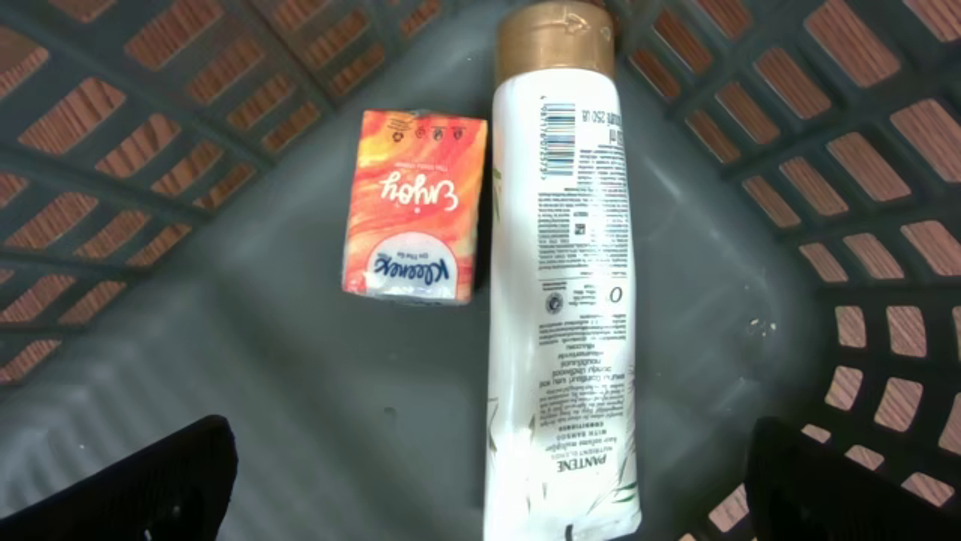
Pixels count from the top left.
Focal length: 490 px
Considering only the image's vertical axis, the way the white printed tube lies from the orange box at pixel x=412, y=223 is down.
To reach the orange box at pixel x=412, y=223, the white printed tube would have to move horizontally in the image, toward the left.
